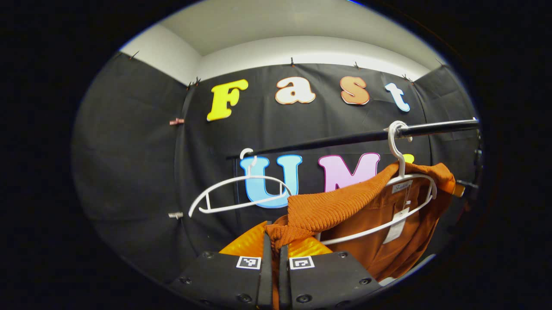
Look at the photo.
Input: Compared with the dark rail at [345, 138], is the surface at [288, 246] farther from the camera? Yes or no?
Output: no
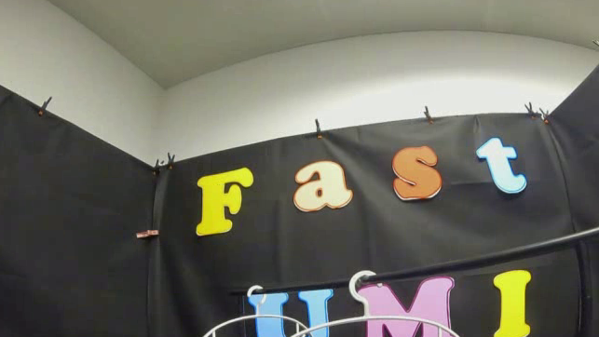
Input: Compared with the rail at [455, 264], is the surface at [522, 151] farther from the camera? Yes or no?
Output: yes
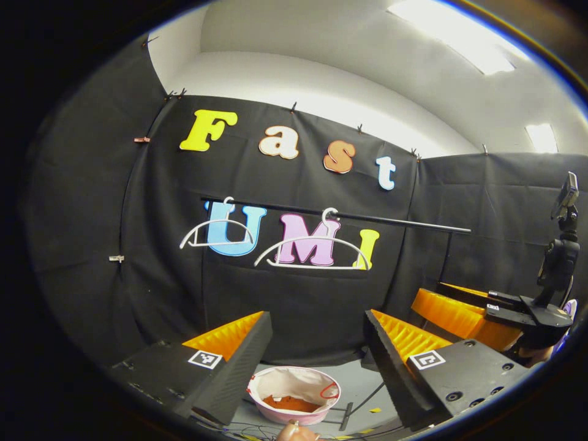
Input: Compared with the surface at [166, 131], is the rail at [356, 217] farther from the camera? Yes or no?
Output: no
